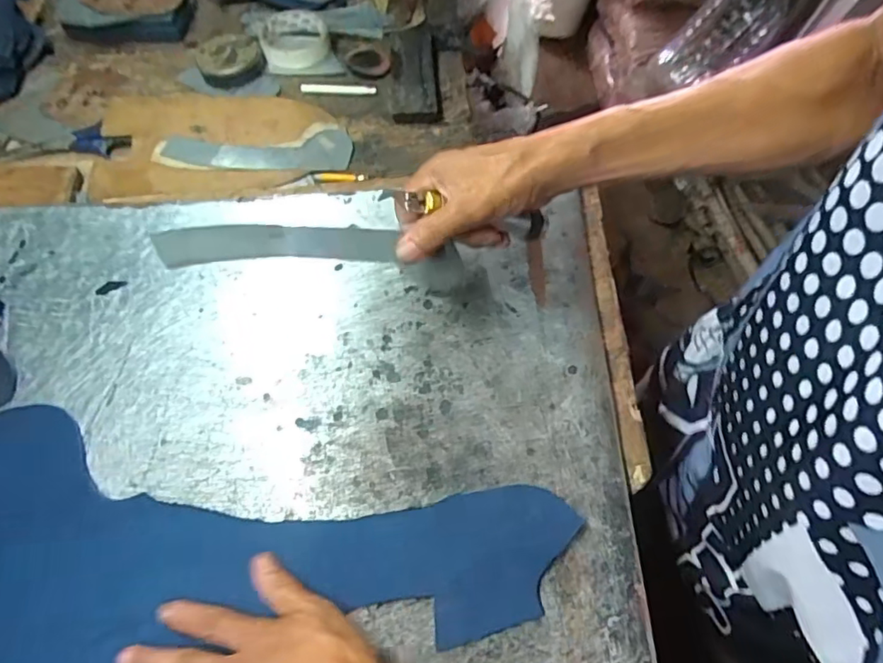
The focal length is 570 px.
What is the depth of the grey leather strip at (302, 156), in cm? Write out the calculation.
Edges: (155, 149), (353, 149)
Actual size: about 21.9 cm
Apparent size = 353 - 155 = 198 px
Distance from the camera = focal length * actual size / apparent size = 570 * 21.9 / 198 = 63.0 cm
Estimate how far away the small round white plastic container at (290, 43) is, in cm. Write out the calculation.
Edges: (258, 39), (329, 39)
Actual size: about 8.9 cm
Apparent size = 329 - 258 = 71 px
Distance from the camera = focal length * actual size / apparent size = 570 * 8.9 / 71 = 71.5 cm
